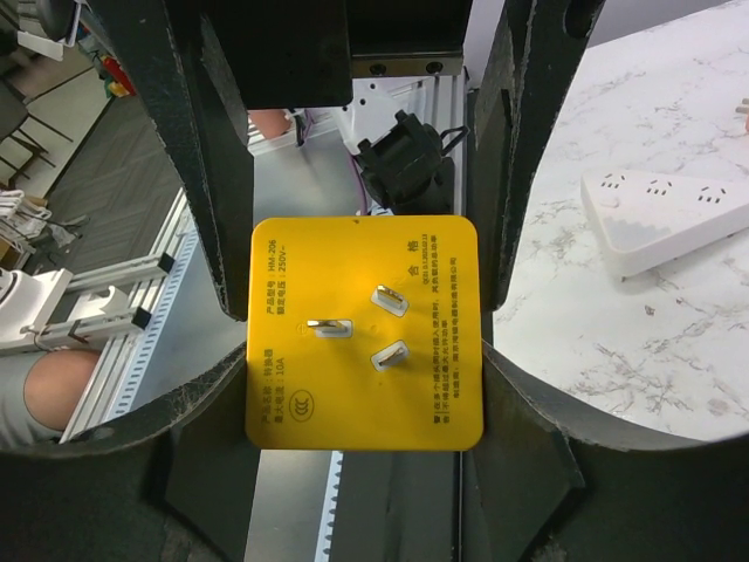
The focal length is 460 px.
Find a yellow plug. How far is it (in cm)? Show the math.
Location: (365, 322)
Edges: (364, 217), (364, 449)
Size in pixels = 449 - 217 = 232 px
Physical size: about 5.8 cm
Distance from the camera = focal length * physical size / size in pixels = 460 * 5.8 / 232 = 11.5 cm
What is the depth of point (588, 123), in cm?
55.3
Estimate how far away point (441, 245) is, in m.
0.118
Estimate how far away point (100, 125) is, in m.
4.345
